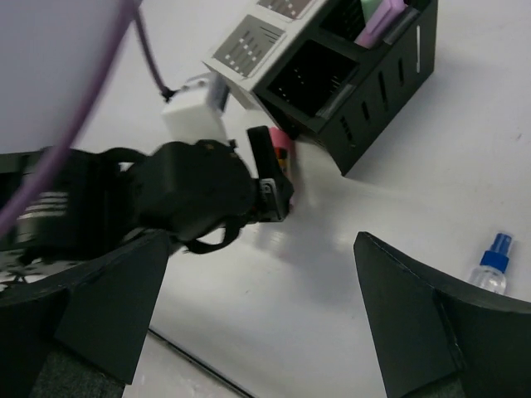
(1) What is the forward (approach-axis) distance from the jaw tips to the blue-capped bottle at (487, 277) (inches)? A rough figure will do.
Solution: Estimated 3 inches.
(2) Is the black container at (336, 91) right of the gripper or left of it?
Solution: Hmm, right.
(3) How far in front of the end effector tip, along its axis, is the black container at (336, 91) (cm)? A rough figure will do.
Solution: Approximately 22 centimetres.
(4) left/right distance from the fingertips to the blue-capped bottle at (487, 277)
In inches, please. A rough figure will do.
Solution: 9 inches right, approximately.
